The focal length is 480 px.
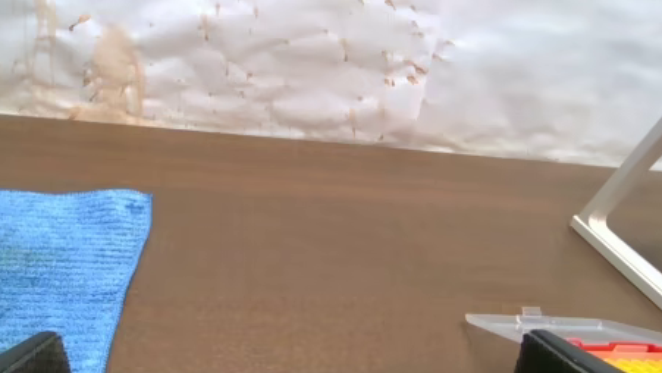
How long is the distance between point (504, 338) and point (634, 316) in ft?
0.465

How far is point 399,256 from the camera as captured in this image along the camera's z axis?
44.4 cm

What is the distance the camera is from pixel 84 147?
1.669 feet

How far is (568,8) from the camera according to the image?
2.081 feet

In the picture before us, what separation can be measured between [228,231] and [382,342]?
16.7 cm

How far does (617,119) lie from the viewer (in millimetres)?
727

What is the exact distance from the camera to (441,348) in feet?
1.155

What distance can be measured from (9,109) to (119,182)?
0.735 feet

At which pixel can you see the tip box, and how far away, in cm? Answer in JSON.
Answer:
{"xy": [658, 370], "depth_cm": 29.0}

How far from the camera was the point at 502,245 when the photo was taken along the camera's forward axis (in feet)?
1.616

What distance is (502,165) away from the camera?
68.1 centimetres

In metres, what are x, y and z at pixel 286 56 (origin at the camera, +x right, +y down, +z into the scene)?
(-0.056, -0.161, 0.587)

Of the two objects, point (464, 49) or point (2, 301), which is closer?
point (2, 301)

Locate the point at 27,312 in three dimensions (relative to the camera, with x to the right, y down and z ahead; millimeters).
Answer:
(-202, 84, 296)

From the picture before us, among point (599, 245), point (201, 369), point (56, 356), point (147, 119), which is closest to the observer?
point (56, 356)

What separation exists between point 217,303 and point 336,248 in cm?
13.0

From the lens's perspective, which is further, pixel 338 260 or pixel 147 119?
pixel 147 119

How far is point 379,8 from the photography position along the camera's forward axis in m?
0.582
